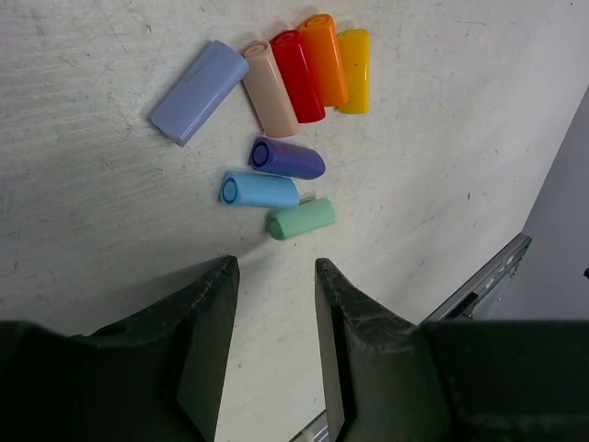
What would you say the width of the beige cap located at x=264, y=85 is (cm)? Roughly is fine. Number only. 1
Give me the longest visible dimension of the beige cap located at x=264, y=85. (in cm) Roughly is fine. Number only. 3
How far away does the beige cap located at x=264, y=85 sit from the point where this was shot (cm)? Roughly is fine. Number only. 12
